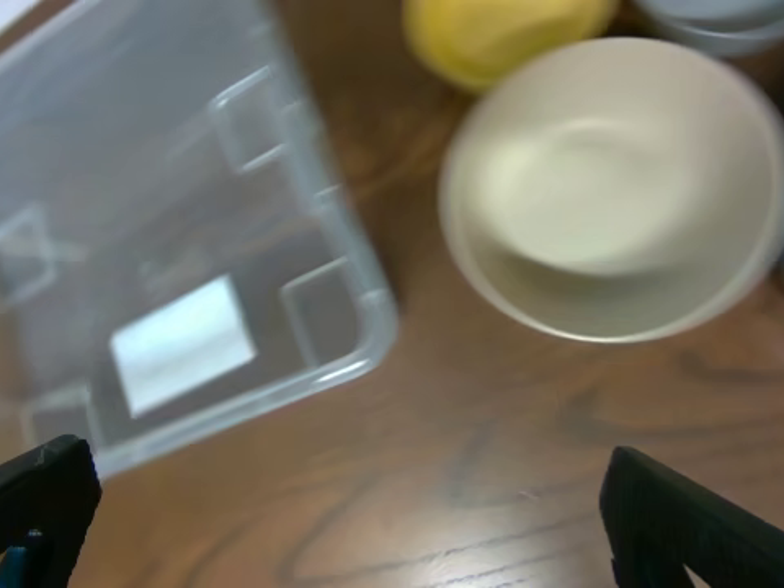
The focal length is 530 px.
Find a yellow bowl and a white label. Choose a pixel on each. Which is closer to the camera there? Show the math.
Yellow bowl: at (474, 38), depth ≈ 37.5 cm
White label: at (185, 343), depth ≈ 43.0 cm
Depths: 37.5 < 43.0
Closer: yellow bowl
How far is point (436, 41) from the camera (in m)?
0.359
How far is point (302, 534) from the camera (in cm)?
38.8
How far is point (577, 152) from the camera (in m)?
0.349
